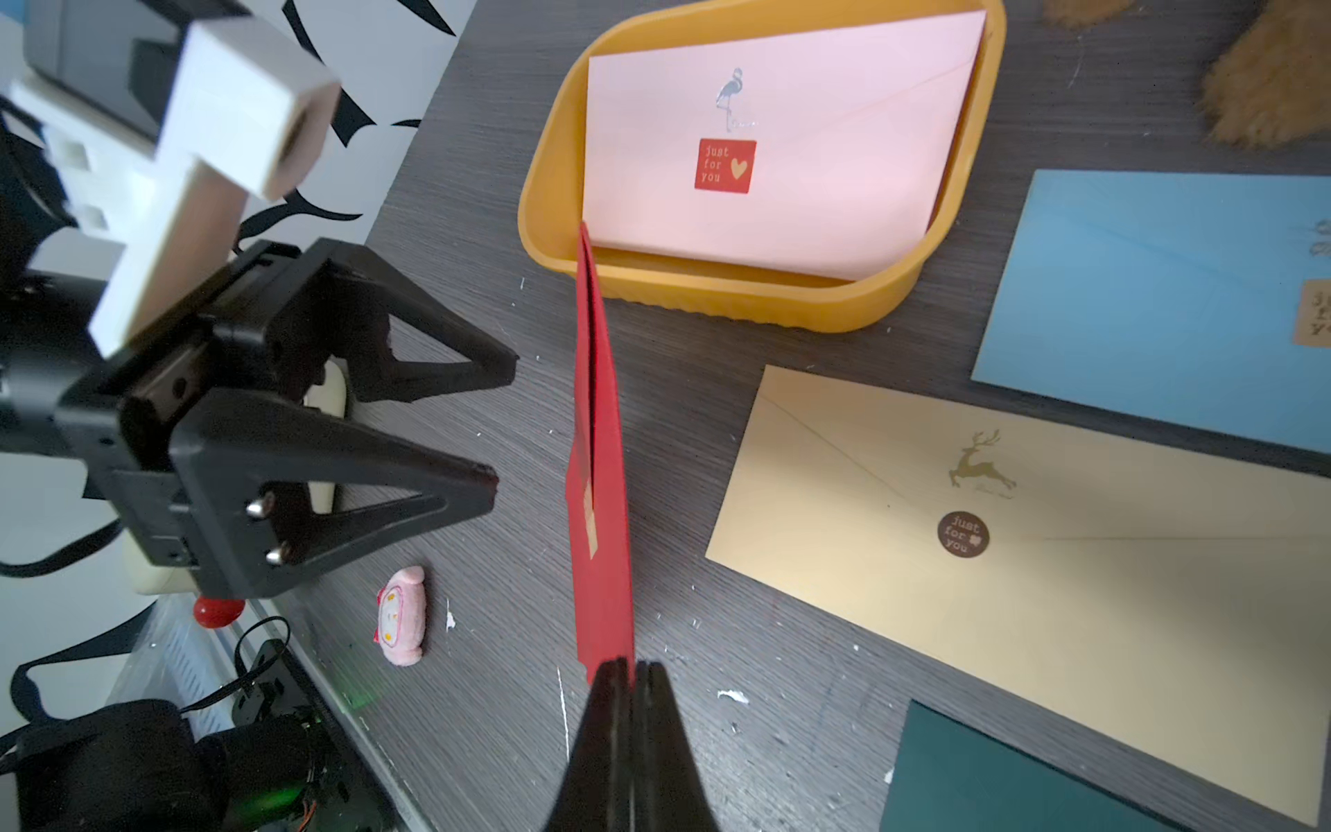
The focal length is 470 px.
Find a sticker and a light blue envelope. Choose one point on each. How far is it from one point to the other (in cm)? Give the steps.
Sticker: at (723, 154), depth ≈ 27.2 cm
Light blue envelope: at (1158, 272), depth ≈ 20.4 cm
Gap across the image ≈ 19.8 cm
Depth gap = 27.2 - 20.4 = 6.8 cm
Distance = sqrt(gap across the image^2 + depth gap^2) = sqrt(19.8^2 + 6.8^2) = 20.9 cm
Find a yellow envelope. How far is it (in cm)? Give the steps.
Position in the image: (1111, 573)
Edges: (1010, 691), (1093, 432)
Apparent size = sqrt((1093 - 1010)^2 + (691 - 432)^2) = 272 px
Real size ≈ 10.9 cm
Depth = focal length * real size / apparent size = 470 * 10.9 / 272 = 18.8 cm
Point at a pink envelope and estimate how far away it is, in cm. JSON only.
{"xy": [769, 148], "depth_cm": 25.7}
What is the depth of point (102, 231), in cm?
11.7
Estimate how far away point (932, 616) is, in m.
0.211
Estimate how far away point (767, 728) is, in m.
0.231
